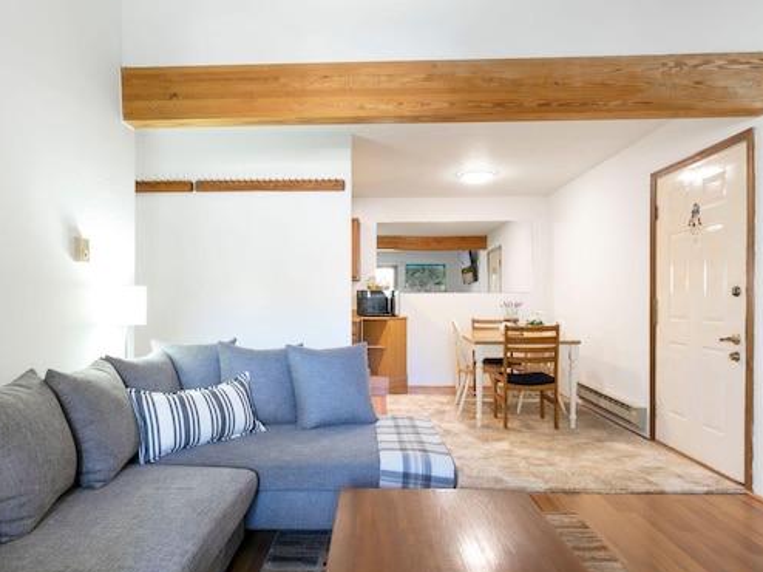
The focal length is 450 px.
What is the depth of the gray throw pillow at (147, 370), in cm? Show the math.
Endpoints: (106, 362), (172, 362)
True size ~ 33.5 cm
Size in pixels = 172 - 106 = 66 px
Distance = focal length * true size / size in pixels = 450 * 33.5 / 66 = 228.4 cm
